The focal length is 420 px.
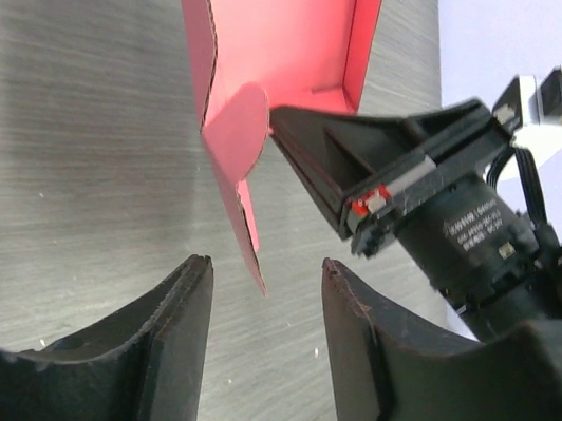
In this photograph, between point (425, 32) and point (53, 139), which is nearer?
point (53, 139)

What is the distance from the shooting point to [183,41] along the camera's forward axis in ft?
0.948

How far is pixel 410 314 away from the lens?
93 millimetres

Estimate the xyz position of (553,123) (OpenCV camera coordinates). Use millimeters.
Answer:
(153, -49, 234)

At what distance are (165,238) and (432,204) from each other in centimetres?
16.7

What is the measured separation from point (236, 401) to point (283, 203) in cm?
16.6

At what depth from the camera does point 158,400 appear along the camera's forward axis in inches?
2.98

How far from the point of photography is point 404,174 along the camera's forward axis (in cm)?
20.8

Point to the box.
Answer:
(285, 27)

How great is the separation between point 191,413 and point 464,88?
697mm

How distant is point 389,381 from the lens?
2.48 inches

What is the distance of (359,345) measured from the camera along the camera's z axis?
83 millimetres

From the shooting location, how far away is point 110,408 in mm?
53

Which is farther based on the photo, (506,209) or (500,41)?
(500,41)

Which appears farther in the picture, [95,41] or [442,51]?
[442,51]

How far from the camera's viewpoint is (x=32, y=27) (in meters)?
0.215

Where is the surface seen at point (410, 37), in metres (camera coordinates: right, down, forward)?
(0.179, -0.239, 0.577)

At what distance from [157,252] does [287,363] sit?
0.550 ft
